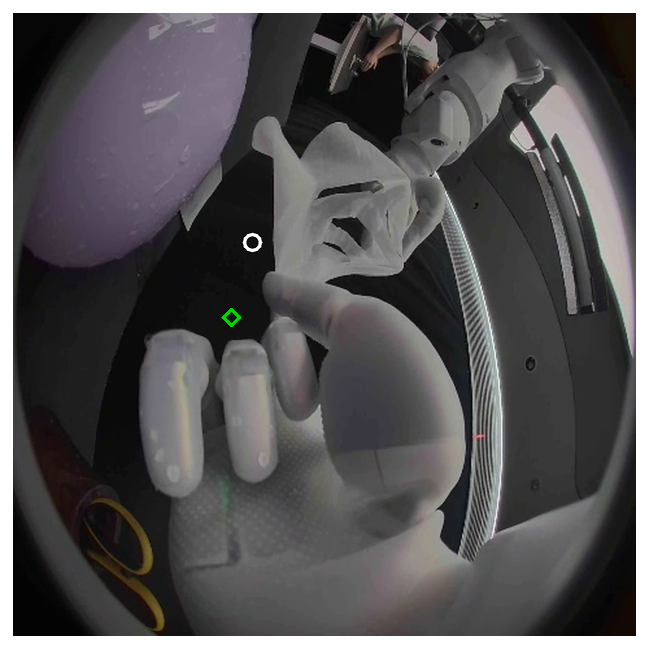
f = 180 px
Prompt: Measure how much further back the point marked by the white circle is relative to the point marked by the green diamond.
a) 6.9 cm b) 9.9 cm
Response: b

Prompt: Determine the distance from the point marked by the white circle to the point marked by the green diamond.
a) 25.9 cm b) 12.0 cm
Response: a

